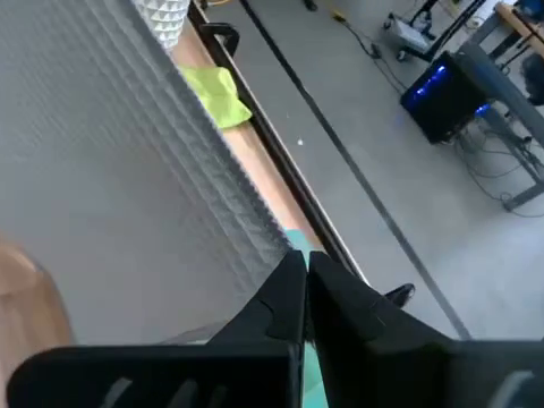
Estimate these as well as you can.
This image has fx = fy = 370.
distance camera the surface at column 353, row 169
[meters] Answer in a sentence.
The estimated depth of the surface at column 353, row 169 from the camera is 2.250 m.
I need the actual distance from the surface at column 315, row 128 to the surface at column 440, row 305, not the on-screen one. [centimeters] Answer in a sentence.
The straight-line distance between the surface at column 315, row 128 and the surface at column 440, row 305 is 124.6 cm.
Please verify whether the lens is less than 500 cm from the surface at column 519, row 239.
yes
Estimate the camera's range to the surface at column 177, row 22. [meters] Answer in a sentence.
The surface at column 177, row 22 appears at a camera distance of 0.615 m.
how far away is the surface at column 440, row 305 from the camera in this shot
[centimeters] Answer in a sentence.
The camera is separated from the surface at column 440, row 305 by 197.5 cm.
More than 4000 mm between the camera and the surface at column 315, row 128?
no
